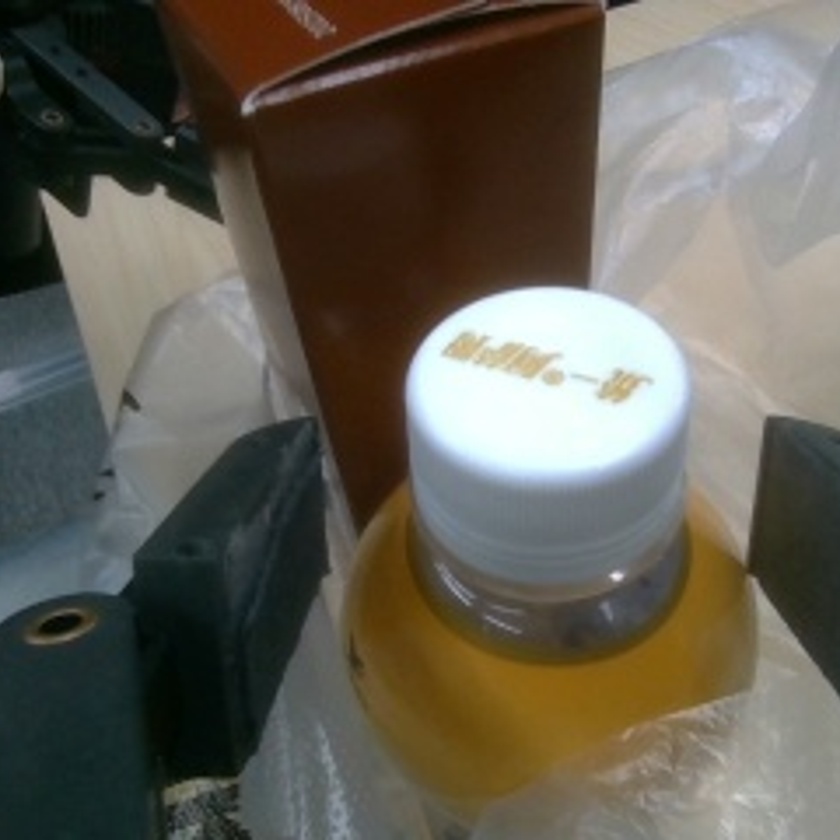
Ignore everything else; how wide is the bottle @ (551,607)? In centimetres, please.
4.1

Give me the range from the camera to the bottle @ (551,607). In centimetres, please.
8.3

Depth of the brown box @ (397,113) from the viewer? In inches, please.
3.5

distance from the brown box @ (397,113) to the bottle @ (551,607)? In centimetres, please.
5.9

